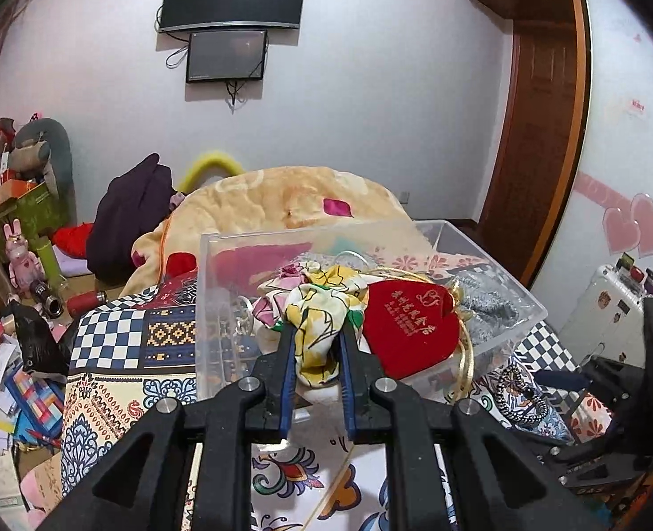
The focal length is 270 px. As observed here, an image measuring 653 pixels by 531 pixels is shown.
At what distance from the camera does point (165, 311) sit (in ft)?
0.748

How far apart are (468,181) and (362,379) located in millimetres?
2395

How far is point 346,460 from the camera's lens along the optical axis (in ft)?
0.480

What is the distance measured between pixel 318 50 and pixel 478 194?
1817mm

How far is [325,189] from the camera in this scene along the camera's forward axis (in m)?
0.785

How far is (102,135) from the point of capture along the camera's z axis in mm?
974

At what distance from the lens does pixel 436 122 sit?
63.78 inches

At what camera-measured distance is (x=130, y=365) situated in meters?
0.177

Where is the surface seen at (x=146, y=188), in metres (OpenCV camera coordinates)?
(-0.538, -0.229, 0.663)

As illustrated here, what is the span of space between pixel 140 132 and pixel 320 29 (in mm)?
1128

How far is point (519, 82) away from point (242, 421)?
2.557 m

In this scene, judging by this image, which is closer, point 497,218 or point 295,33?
point 295,33

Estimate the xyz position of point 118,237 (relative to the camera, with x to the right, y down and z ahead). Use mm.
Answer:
(-551, -75, 566)

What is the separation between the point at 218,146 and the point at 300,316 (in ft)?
4.832

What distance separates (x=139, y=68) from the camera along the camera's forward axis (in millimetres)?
870

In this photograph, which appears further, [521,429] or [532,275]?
[532,275]

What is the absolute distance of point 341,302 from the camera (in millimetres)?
121

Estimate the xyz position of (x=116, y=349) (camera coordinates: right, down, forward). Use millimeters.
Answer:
(-190, 77, 184)

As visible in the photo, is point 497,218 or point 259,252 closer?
point 259,252

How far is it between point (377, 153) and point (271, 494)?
1779 millimetres

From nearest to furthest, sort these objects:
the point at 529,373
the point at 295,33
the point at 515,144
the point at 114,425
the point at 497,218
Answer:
the point at 114,425 < the point at 529,373 < the point at 295,33 < the point at 515,144 < the point at 497,218

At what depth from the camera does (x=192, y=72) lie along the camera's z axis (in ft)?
3.149

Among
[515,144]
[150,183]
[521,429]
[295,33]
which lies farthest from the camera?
[515,144]
